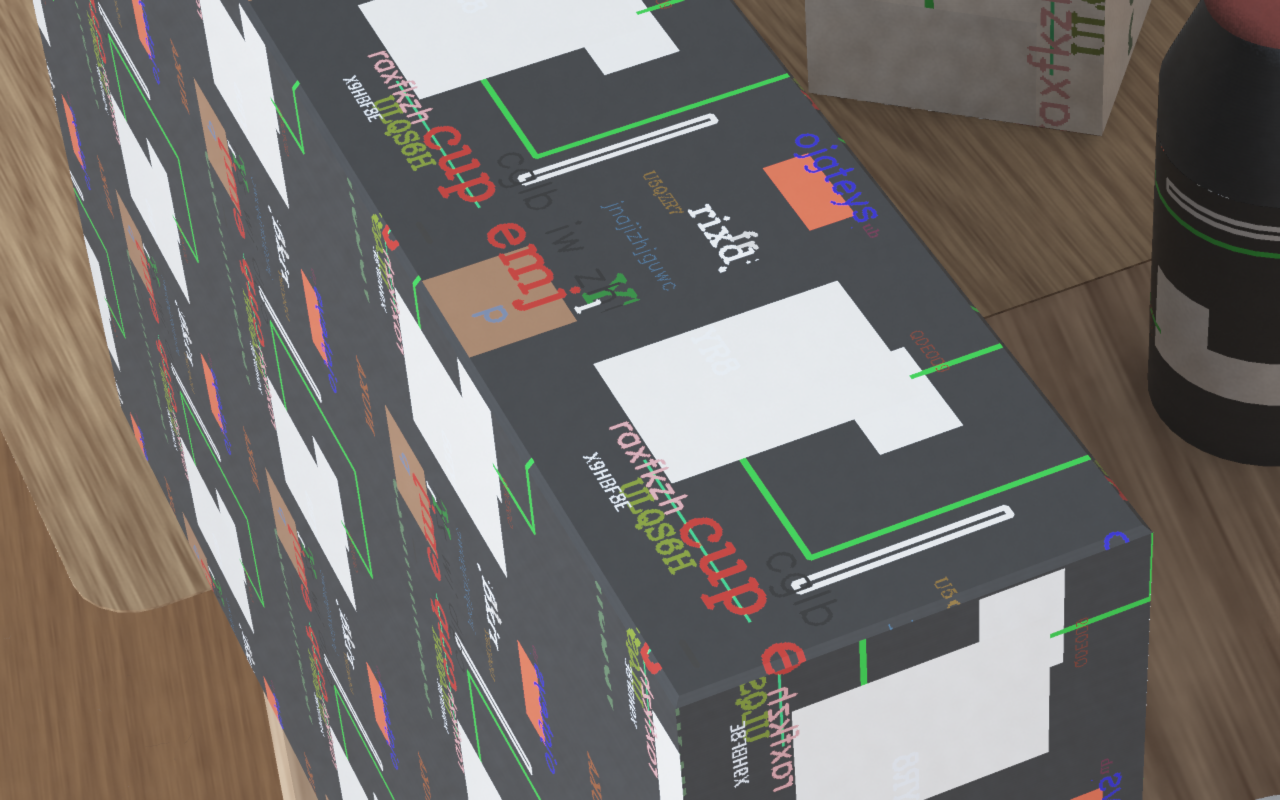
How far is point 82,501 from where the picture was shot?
2.225 ft

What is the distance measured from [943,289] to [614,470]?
45 mm

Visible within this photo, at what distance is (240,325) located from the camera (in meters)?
0.540

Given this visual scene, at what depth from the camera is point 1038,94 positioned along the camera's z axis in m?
0.733

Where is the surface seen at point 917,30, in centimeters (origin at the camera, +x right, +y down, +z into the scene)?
(5.4, -7.2, 73.1)

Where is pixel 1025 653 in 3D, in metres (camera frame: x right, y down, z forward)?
(0.040, 0.026, 0.389)

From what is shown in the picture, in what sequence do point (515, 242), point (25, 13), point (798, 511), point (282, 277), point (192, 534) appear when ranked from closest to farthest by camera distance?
1. point (798, 511)
2. point (515, 242)
3. point (282, 277)
4. point (192, 534)
5. point (25, 13)

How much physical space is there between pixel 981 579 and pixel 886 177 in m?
0.356

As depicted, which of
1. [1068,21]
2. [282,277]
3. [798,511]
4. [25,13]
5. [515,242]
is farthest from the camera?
[25,13]

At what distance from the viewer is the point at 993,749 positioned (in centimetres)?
39.7

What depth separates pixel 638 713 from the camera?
1.268ft

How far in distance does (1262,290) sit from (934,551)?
10.53 inches

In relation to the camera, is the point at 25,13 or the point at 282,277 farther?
the point at 25,13

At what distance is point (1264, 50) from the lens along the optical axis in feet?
2.013

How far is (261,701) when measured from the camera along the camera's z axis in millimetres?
1836

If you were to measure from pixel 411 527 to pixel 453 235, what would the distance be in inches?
2.19

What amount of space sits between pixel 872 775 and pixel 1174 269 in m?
0.274

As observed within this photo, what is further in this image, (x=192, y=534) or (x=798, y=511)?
(x=192, y=534)

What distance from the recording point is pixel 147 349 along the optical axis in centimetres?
63.7

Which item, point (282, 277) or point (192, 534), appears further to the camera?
point (192, 534)

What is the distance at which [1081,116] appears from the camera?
28.86 inches

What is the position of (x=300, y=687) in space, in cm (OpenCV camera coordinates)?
(-5.4, 4.6, 59.9)

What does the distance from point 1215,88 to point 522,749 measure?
0.737 feet
